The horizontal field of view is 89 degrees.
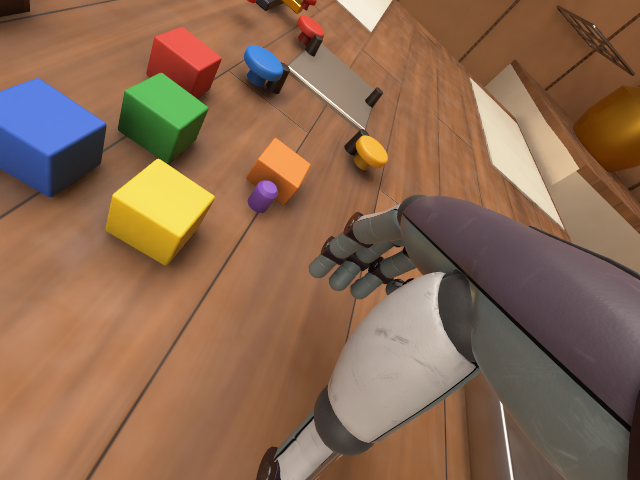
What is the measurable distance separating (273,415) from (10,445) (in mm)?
129

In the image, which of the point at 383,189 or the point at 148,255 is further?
the point at 383,189

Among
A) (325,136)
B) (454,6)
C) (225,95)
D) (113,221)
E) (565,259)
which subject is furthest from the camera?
(454,6)

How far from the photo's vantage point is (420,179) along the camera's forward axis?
539 millimetres

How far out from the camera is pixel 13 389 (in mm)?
152

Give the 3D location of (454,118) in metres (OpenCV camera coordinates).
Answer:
(0.364, -0.329, 0.874)

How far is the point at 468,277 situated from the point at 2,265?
0.227m

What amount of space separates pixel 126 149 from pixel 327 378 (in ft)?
0.776

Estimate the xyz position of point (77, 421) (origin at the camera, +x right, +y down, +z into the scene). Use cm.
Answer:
(-11.9, 8.9, 15.8)

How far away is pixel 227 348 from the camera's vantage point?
21.7cm

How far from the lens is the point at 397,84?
29.19 inches

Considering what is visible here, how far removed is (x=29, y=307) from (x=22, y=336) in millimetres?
15

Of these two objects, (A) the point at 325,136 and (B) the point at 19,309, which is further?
(A) the point at 325,136

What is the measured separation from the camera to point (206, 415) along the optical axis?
0.190 metres

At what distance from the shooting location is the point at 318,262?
21.4 centimetres

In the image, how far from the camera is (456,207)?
10.2 cm

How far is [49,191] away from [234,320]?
14.0 centimetres

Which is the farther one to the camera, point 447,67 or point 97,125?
point 447,67

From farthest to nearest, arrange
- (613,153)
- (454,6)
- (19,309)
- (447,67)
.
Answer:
1. (454,6)
2. (613,153)
3. (447,67)
4. (19,309)

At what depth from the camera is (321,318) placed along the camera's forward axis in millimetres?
274

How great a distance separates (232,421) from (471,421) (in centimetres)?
22.7

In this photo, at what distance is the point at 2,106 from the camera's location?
176 millimetres

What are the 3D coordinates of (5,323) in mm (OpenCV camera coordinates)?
(-157, 42, 162)
